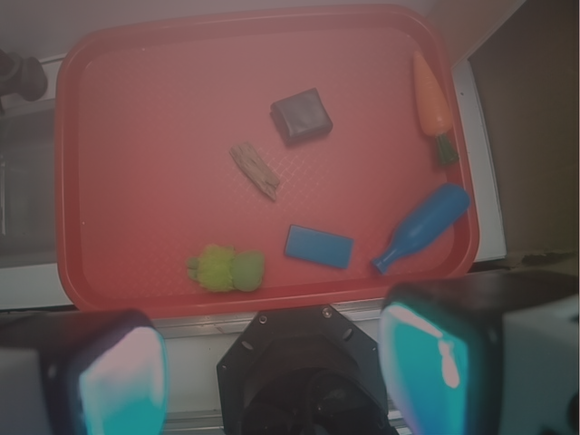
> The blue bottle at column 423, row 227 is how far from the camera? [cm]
28.9 centimetres
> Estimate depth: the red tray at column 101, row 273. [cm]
30.1 centimetres
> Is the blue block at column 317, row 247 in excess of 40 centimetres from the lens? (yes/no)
no
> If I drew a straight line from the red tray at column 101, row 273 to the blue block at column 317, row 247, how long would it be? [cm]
22.3 centimetres
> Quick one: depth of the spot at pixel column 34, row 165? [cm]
31.5 centimetres
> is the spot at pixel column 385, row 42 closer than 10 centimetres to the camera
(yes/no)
no
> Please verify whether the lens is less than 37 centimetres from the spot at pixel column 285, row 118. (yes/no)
yes
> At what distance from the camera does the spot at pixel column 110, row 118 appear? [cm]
31.4 centimetres
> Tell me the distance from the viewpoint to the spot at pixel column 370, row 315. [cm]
29.6 centimetres
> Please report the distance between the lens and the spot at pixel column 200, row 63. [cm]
32.1 centimetres
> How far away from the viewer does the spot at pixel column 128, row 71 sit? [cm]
31.8 centimetres
